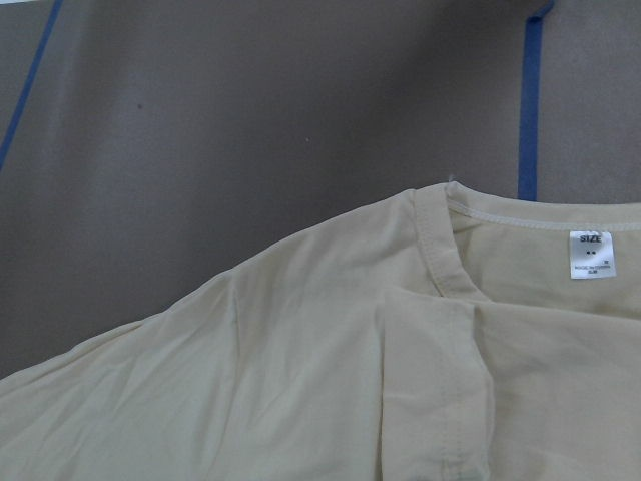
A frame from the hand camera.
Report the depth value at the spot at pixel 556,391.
22.8 cm

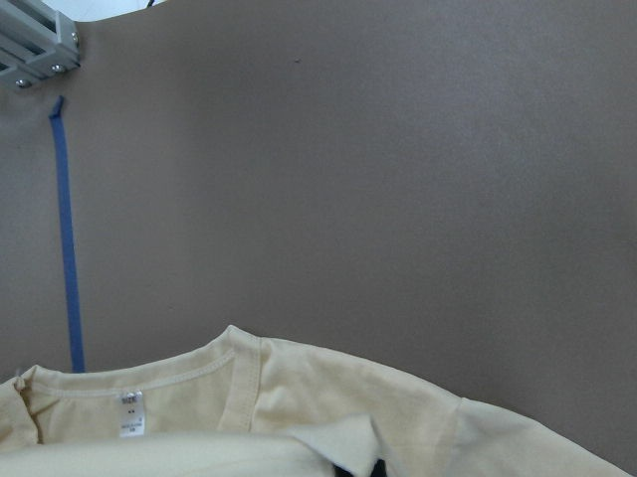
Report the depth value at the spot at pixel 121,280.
30.6 cm

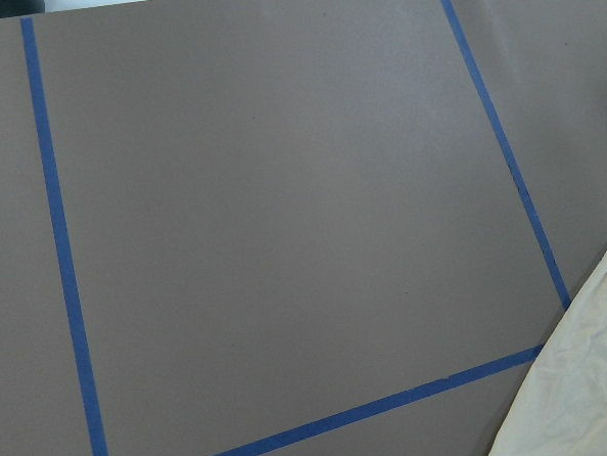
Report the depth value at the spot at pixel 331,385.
37.5 cm

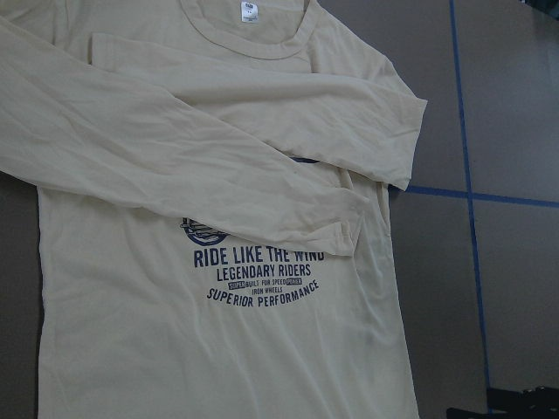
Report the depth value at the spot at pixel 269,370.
41.1 cm

